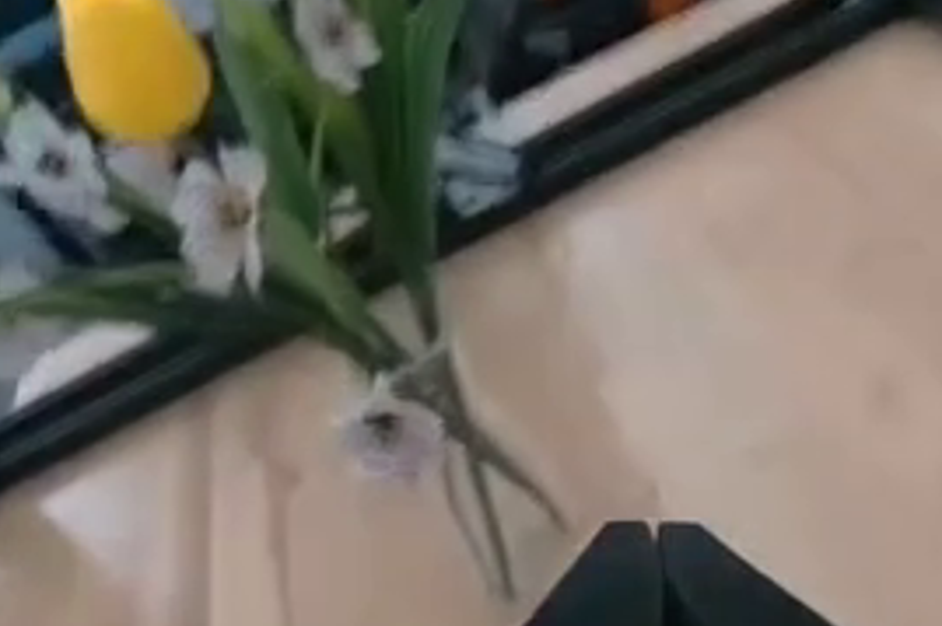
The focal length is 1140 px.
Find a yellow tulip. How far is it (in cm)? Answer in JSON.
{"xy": [141, 78], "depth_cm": 29.1}
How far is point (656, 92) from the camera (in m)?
0.793
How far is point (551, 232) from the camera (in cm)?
75.0
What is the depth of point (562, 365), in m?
0.632
